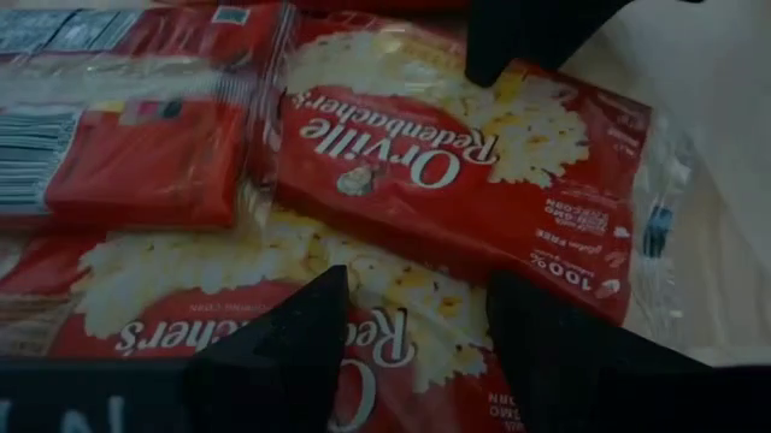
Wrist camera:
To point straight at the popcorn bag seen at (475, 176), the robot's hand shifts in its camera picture up.
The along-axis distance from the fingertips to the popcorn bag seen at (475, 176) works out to 0.6 in.
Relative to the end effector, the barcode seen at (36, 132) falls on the left.
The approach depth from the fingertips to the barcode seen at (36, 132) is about 0.8 in.
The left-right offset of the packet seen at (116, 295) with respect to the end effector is 3.3 in to the left.
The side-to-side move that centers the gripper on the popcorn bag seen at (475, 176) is 0.6 in to the right.
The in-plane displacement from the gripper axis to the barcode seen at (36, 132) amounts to 4.5 in to the left and 1.6 in up.
